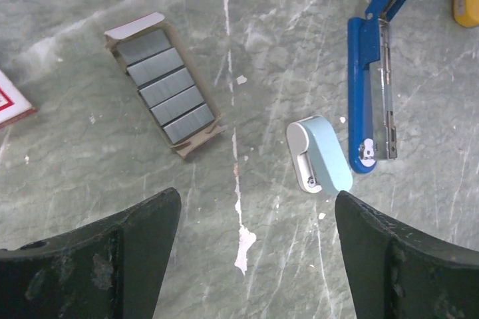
[INFO] farther from lens, the staples located at (165,86) or the stapler located at (367,100): The stapler.
[INFO] the staples located at (165,86) estimated length: 8.4 centimetres.
